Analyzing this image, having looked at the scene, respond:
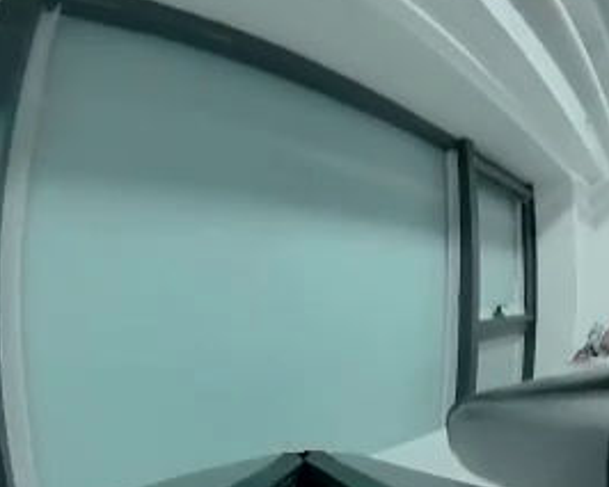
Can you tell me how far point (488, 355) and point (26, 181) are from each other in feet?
6.430

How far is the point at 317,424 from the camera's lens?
97.5 cm

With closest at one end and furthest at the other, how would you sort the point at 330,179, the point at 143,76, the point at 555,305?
the point at 143,76, the point at 330,179, the point at 555,305

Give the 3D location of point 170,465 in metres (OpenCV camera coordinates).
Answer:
(-0.334, 0.539, 0.710)

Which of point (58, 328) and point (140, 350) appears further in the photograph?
point (140, 350)

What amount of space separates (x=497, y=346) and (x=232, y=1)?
1897 millimetres

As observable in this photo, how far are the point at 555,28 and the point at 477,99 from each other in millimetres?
386

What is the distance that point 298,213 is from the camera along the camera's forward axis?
3.333 feet

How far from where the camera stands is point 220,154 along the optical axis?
89.1 centimetres

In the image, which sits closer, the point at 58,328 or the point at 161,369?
the point at 58,328

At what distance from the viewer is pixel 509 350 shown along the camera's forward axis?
176.2 centimetres

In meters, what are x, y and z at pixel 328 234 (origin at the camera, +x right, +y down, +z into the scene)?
(0.075, -0.029, 1.076)

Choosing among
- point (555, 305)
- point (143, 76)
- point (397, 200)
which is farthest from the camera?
point (555, 305)

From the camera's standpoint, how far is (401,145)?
134.4cm

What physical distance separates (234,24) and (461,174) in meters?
1.122

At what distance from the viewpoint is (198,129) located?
33.88 inches

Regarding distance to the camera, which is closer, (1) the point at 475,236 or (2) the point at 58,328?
(2) the point at 58,328

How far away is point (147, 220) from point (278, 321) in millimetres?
433

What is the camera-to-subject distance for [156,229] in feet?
2.539

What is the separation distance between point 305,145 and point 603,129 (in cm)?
180.4

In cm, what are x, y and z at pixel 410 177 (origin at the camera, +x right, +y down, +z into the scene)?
(42.3, -27.1, 135.5)

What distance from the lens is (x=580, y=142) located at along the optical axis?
5.796 feet

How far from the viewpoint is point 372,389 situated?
112.7cm
